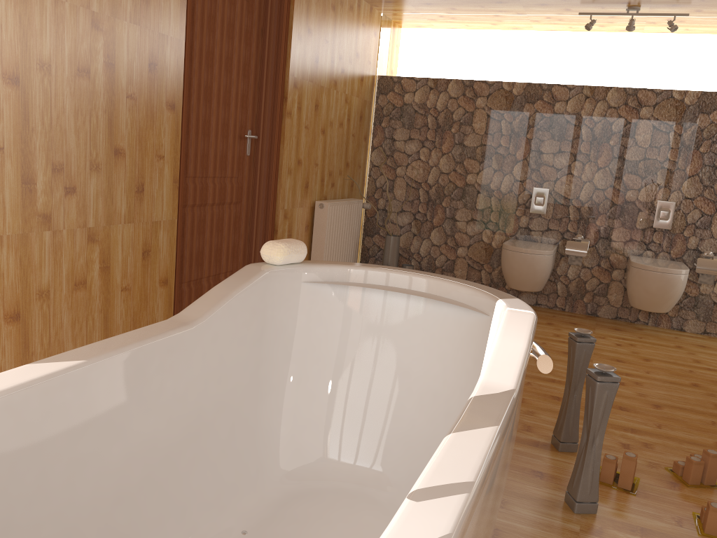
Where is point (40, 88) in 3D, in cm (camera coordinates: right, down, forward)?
(-113, -64, 221)

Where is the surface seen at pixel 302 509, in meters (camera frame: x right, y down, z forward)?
(-0.16, 0.68, 1.76)

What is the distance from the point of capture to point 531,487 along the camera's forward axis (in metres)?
2.11

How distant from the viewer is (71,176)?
7.85 feet

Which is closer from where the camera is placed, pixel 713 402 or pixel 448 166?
pixel 713 402

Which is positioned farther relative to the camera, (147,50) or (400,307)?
(147,50)

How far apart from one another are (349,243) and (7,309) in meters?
2.91

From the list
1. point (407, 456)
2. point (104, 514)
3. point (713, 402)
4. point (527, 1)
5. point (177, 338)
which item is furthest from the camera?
point (527, 1)

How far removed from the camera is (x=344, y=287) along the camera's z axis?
202 centimetres

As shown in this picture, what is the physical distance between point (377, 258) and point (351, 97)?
4.52ft

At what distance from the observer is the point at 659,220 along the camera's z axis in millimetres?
4513

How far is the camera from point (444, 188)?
5.07 m

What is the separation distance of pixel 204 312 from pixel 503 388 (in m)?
0.78

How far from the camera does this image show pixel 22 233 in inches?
87.8

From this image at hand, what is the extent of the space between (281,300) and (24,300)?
3.47 ft

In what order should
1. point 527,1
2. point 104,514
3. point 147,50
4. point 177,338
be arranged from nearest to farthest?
point 104,514
point 177,338
point 147,50
point 527,1

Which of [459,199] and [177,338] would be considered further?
[459,199]

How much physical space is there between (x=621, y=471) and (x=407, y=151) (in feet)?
11.4

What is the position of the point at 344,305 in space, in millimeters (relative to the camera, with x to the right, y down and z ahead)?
(-45, 120, 2027)

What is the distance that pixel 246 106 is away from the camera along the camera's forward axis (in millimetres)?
3730

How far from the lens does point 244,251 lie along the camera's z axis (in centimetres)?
395

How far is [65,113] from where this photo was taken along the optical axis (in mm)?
2326

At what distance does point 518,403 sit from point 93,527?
933 mm
